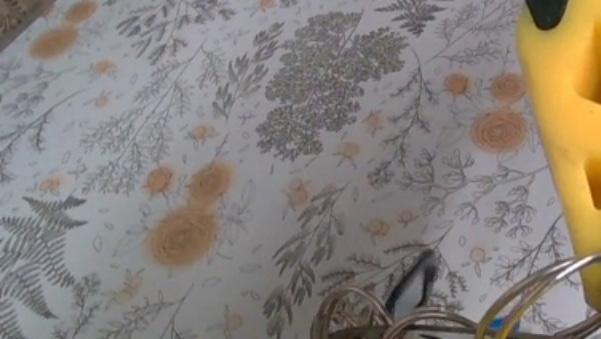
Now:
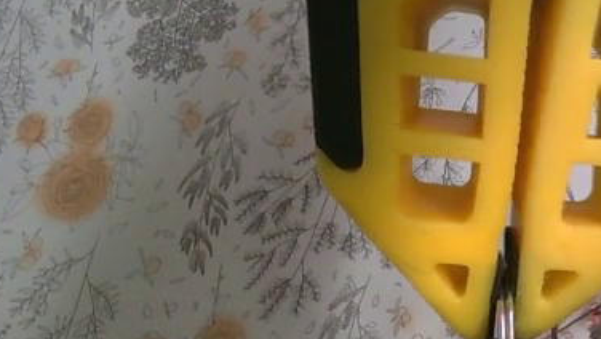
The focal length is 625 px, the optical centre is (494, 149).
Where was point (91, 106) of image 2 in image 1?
[215, 169]
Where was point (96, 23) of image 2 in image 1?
[236, 100]
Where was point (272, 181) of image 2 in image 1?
[361, 264]
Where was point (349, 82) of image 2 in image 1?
moved
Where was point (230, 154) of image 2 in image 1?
[327, 233]
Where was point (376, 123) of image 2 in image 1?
moved
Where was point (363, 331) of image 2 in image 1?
out of view
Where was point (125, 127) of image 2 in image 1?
[239, 192]
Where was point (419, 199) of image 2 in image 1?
moved
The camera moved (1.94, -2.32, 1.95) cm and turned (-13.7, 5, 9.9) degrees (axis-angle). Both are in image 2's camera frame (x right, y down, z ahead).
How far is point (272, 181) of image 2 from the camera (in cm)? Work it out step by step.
Same point in image 1: (361, 264)
Lens distortion: small
With the camera's turn undone = (361, 264) rotated by (13.7, -5, -9.9) degrees = (315, 141)
Disparity in x = 315 - 272 = 43 px
Pixels from centre = 315 - 494 = -179 px
Depth = (focal length × move right - pixels from centre × move ahead) / disparity = (625 × 1.94 - (-179) × 1.95) / 43 = (1212.5 - (-349.05)) / 43 = 1561.55 / 43 = 36.3 cm
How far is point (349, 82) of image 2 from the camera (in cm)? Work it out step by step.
Same point in image 1: it moved, so can't triangulate
Depth ≈ 7.8 cm
